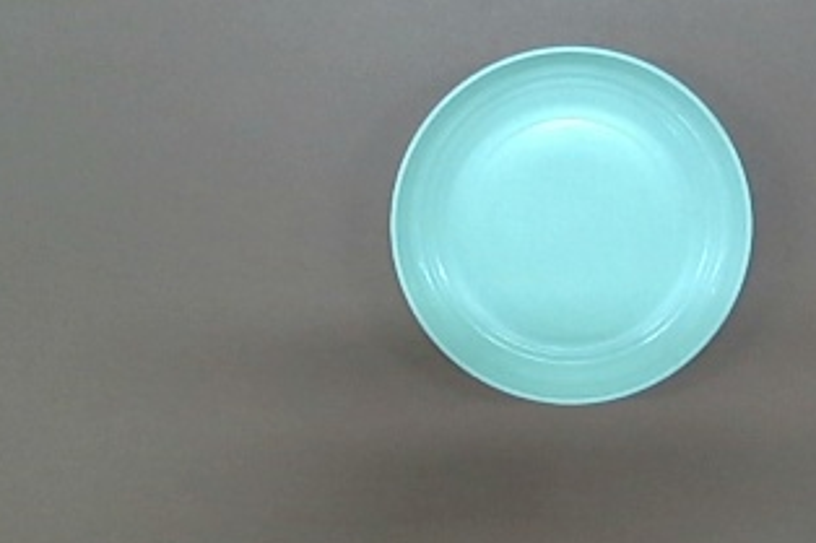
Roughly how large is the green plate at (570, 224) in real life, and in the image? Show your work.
Actual span ≈ 19.7 cm
Edges: (444, 353), (697, 99)
Apparent span = √((697 − 444)² + (353 − 99)²) = 359 px
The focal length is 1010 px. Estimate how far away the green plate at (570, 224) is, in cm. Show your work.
Depth = focal length × actual span ÷ apparent span = 1010 × 19.7 ÷ 359 = 55.4 cm
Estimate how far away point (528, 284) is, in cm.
57.6
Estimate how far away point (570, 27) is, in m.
0.560
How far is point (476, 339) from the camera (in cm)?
57.0
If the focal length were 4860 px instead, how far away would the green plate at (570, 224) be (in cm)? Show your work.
Depth = focal length × actual span ÷ apparent span = 4860 × 19.7 ÷ 359 = 266.7 cm
